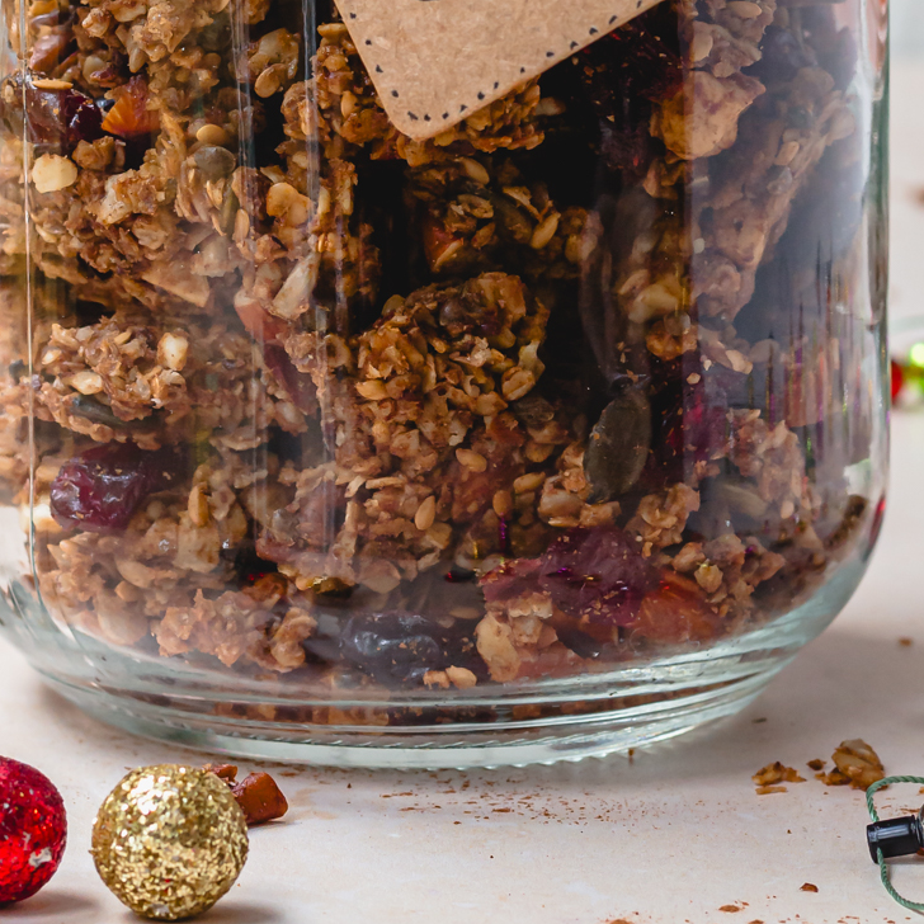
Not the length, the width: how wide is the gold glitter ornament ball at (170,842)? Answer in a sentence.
Width-wise, the gold glitter ornament ball at (170,842) comes in at 17 mm.
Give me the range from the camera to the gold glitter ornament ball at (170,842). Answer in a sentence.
In camera coordinates, the gold glitter ornament ball at (170,842) has a depth of 439 mm.
